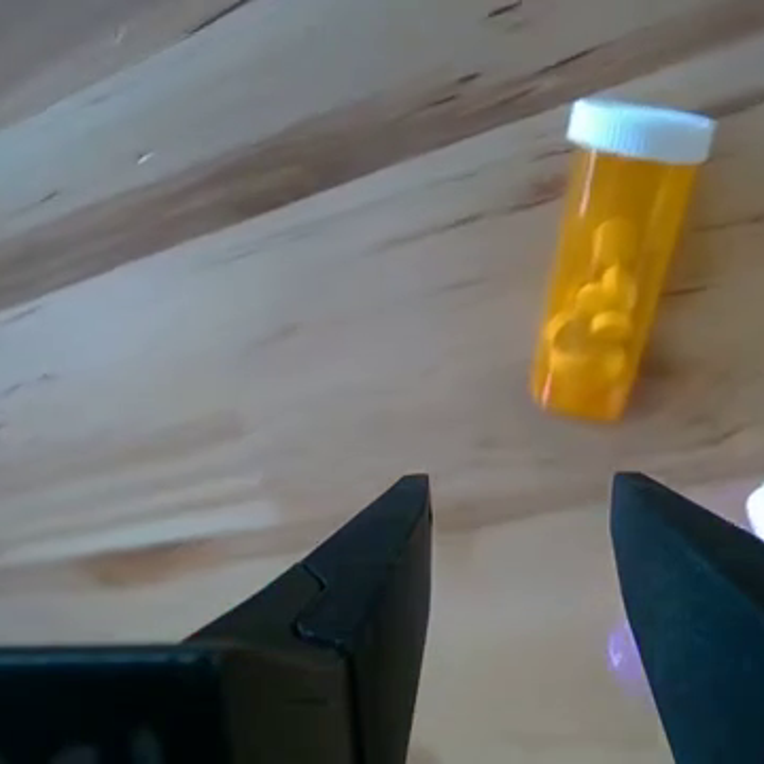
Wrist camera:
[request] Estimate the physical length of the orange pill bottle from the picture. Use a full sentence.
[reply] The longest measurement of the orange pill bottle is around 6.7cm.
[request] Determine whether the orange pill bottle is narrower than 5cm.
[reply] yes
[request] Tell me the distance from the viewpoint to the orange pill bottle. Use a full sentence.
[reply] The distance from the camera to the orange pill bottle is 14.1cm.
